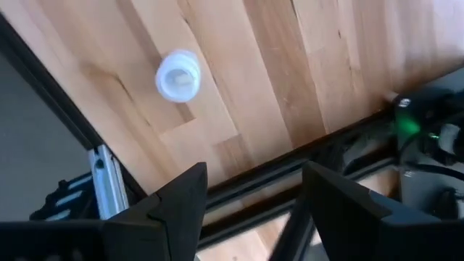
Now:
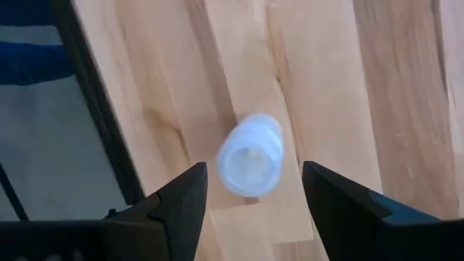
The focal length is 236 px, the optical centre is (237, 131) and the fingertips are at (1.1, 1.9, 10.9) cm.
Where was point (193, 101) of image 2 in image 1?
[122, 48]
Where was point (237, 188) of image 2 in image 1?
[173, 97]
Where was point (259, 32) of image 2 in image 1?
out of view
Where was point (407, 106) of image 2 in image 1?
[275, 27]
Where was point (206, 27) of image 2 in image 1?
out of view
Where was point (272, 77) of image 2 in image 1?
[180, 18]
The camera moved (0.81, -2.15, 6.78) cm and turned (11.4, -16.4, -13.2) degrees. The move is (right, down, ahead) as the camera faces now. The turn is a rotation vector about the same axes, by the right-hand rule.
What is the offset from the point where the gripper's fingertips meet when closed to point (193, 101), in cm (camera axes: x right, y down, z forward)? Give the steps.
Same point in image 1: (122, 48)
Lens distortion: small
Corrected for the turn = (122, 48) rotated by (-11.4, 16.4, 13.2) degrees = (214, 89)
Shift in x = 214 - 193 = 21 px
Pixels from centre = 214 - 237 = -23 px
Depth = (focal length * move right - pixels from centre * move ahead) / shift = (236 * 0.81 - (-23) * 6.78) / 21 = (191.16 - (-155.94)) / 21 = 347.1 / 21 = 16.5 cm
Right of the camera = (x - centre x) * depth / focal length = (193 - 237) * 16.5 / 236 = -3.1 cm
Down from the camera = (y - centre y) * depth / focal length = (101 - 131) * 16.5 / 236 = -2.1 cm
From the fingertips = (right, down, depth) - fingertips = (-3.1, -2.1, 16.5) - (1.1, 1.9, 10.9) = (-4.2, -4.0, 5.6) cm
If I closed now, would that point be between the fingertips? no
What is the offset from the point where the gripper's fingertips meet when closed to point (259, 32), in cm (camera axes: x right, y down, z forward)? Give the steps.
Same point in image 1: out of view, so can't triangulate
Estimated depth ~ 15.5 cm
Right of the camera = (x - centre x) * depth / focal length = (259 - 237) * 15.5 / 236 = 1.4 cm
Down from the camera = (y - centre y) * depth / focal length = (32 - 131) * 15.5 / 236 = -6.5 cm
From the fingertips = (right, down, depth) - fingertips = (1.4, -6.5, 15.5) - (1.1, 1.9, 10.9) = (0.3, -8.4, 4.6) cm
If I closed now, would that point be between the fingertips? no
